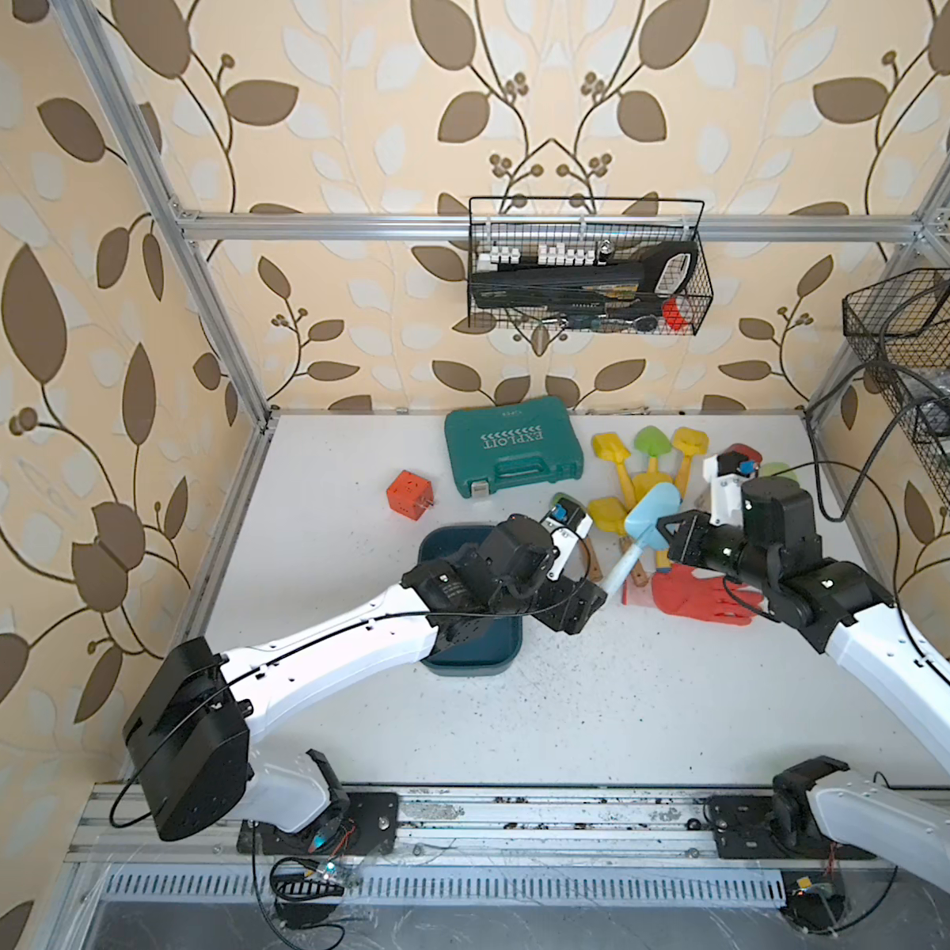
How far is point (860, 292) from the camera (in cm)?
85.3
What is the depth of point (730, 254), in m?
0.987
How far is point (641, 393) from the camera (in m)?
1.226
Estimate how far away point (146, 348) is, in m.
0.894
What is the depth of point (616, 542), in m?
0.640
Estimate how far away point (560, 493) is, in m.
1.096
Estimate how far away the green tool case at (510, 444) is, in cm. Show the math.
Endpoints: (448, 454), (573, 434)
True size ≈ 25.0 cm
Apparent size = √((573 - 448)² + (454 - 434)²) = 127 px
Focal length ≈ 580 px
Depth = focal length · true size / apparent size = 580 · 25.0 / 127 = 114.2 cm
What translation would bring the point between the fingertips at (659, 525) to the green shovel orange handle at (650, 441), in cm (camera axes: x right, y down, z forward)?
8.3, -13.4, 37.6
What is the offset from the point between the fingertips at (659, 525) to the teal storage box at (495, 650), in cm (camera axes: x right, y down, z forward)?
-22.3, 18.4, 4.1
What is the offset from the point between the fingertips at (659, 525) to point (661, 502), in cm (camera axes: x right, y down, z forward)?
0.1, -3.2, -0.8
